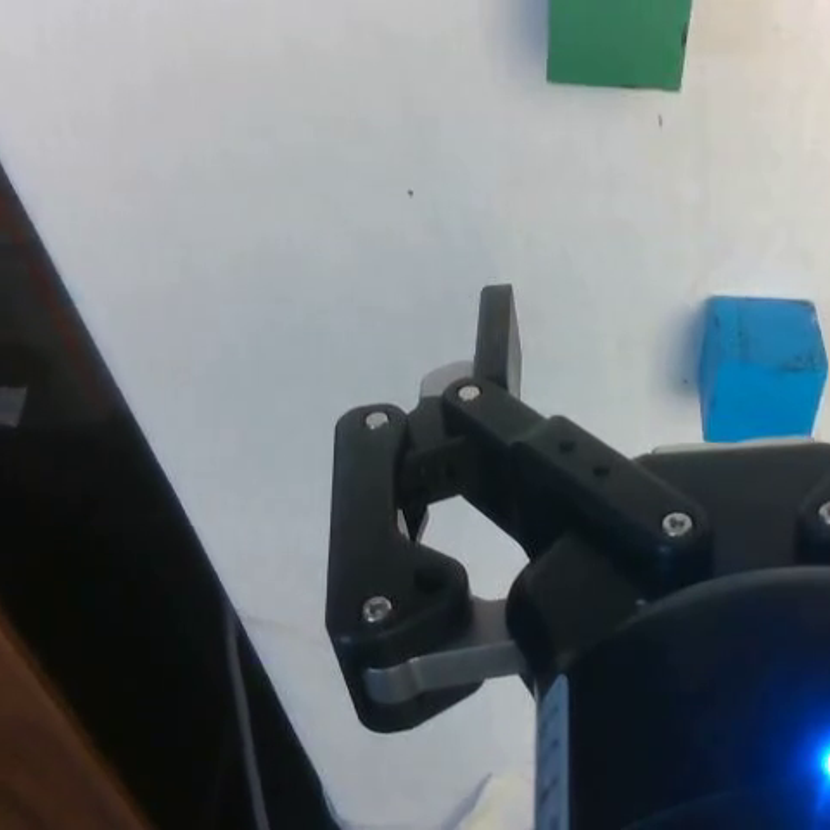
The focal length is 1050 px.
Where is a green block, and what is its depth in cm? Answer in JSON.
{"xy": [604, 42], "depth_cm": 36.3}
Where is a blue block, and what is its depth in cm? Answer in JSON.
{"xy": [765, 363], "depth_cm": 46.2}
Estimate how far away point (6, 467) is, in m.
1.611
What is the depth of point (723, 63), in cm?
42.3
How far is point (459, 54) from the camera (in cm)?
42.5
